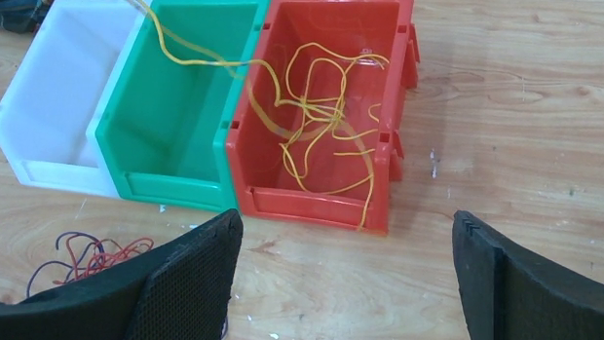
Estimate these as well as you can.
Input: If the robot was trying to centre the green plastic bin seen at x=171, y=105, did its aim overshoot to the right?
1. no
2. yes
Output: 2. yes
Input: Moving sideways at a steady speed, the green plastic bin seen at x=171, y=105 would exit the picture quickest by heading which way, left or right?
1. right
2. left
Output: 2. left
